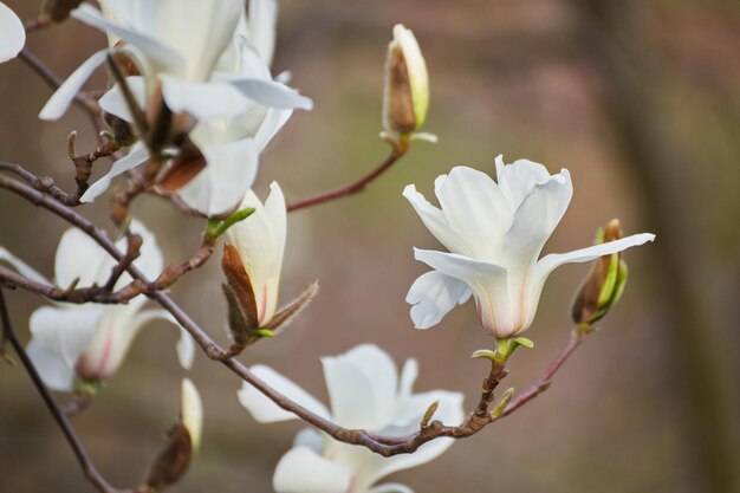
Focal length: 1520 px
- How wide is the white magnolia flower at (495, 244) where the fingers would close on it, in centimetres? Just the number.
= 9.2
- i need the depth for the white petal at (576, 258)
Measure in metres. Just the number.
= 0.692
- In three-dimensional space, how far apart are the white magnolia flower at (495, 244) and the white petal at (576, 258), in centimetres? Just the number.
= 3.9
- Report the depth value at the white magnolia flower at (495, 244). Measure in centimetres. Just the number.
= 70.8
